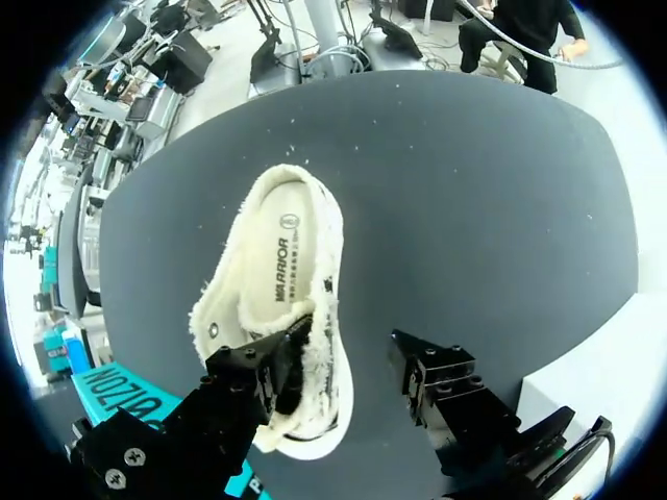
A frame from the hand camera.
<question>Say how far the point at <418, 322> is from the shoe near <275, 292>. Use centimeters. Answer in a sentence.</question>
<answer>Going straight from the point at <418, 322> to the shoe near <275, 292> covers 12.2 cm.</answer>
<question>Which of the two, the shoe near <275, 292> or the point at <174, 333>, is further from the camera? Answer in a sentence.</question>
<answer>Of the shoe near <275, 292> and the point at <174, 333>, the more distant from the viewpoint is the point at <174, 333>.</answer>
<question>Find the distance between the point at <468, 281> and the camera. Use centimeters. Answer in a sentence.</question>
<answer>The point at <468, 281> lies at roughly 17.1 cm from the camera.</answer>
